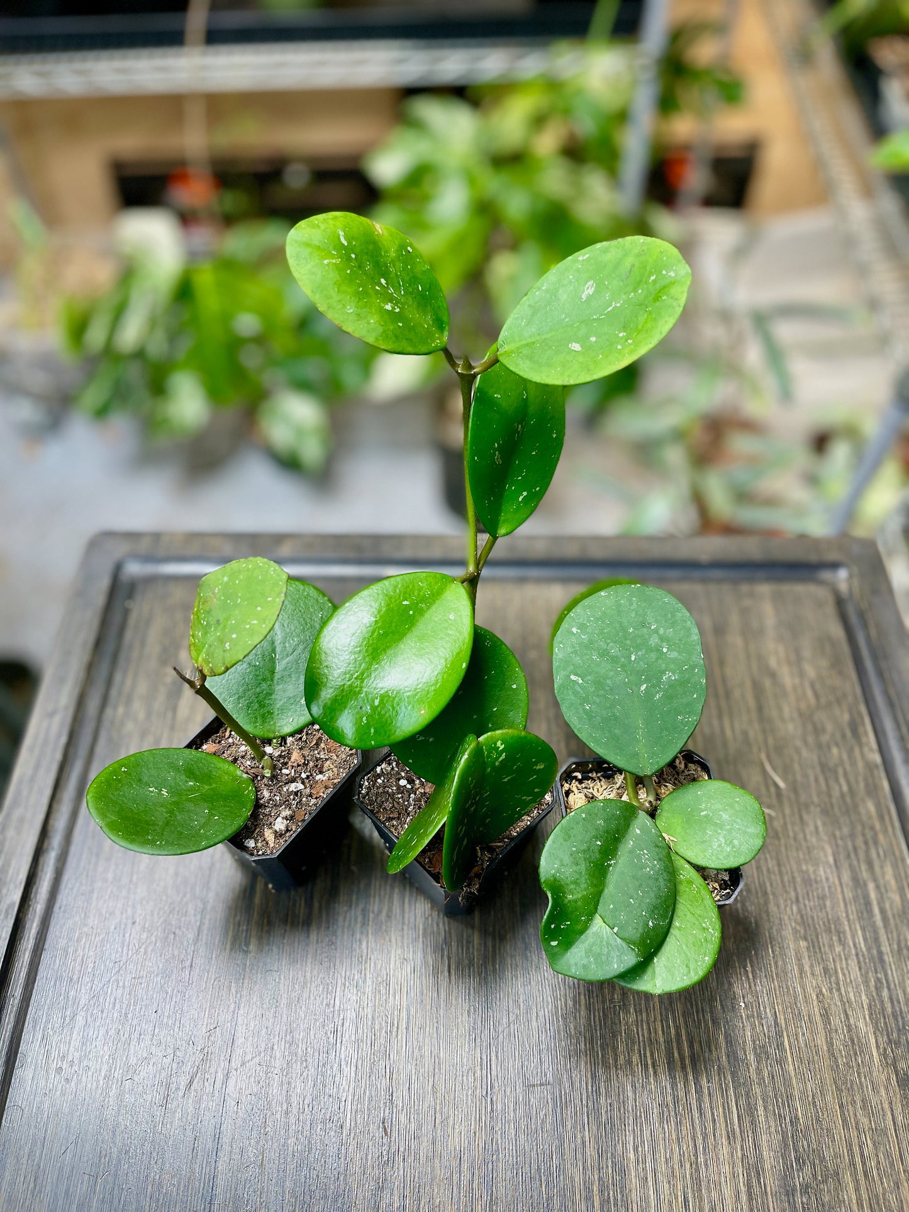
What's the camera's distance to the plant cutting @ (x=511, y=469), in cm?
about 38.5 centimetres

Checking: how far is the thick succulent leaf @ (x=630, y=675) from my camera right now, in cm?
about 39.6 centimetres

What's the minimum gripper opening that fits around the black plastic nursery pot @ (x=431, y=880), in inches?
about 2.4 inches

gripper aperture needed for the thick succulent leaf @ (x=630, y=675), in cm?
about 5.3 centimetres

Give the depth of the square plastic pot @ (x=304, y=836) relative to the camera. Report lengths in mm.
about 418 millimetres

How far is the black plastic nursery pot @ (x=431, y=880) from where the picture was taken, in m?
about 0.405 metres

